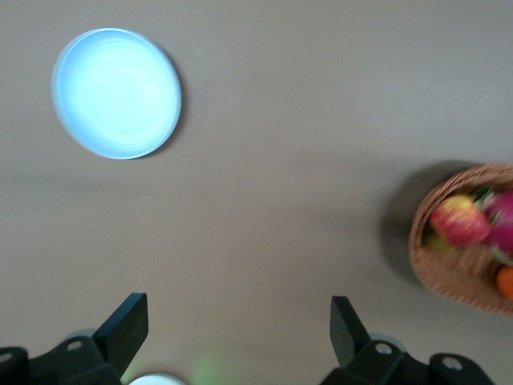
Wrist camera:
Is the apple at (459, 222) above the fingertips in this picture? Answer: Yes
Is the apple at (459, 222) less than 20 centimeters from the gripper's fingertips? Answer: No
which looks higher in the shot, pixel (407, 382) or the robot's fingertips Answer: The robot's fingertips
